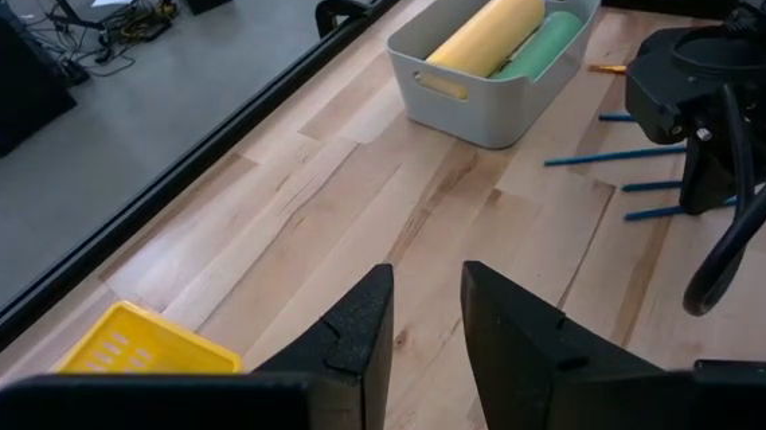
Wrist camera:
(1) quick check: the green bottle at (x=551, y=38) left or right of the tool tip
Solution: right
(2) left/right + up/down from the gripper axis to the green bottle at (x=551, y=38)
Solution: 14.5 cm right; 6.3 cm up
